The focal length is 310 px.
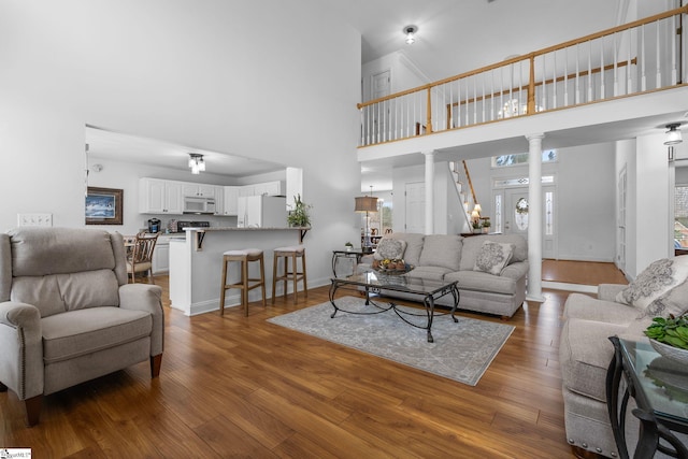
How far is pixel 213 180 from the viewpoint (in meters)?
7.82

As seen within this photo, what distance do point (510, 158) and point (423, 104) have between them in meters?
3.73

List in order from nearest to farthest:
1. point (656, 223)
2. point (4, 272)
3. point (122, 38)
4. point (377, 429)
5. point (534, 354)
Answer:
point (377, 429) < point (4, 272) < point (534, 354) < point (122, 38) < point (656, 223)

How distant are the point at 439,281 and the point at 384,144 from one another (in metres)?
3.41

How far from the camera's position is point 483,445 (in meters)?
1.58

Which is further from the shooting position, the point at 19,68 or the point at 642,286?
the point at 19,68

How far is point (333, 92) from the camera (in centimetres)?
599

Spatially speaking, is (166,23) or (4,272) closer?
(4,272)

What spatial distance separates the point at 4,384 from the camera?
6.42 ft

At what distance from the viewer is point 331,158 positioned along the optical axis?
591 cm

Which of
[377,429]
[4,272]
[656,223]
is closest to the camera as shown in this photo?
[377,429]

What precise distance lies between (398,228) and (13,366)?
6.77 metres

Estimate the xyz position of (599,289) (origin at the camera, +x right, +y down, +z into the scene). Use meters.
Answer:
(2.30, 0.54, 2.82)

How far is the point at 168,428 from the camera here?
68.1 inches

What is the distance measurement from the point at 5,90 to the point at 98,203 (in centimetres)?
397

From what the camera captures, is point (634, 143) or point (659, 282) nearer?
point (659, 282)

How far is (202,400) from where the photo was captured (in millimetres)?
2010

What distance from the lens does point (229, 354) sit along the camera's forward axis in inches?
107

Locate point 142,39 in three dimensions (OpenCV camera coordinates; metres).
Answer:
(-2.22, -2.10, 3.44)

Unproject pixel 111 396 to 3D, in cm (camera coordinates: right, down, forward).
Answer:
(-154, 110, 206)

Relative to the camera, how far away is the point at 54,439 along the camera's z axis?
5.37 feet

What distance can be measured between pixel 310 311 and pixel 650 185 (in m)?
5.33

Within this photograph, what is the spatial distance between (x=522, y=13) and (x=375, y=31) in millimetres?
2834
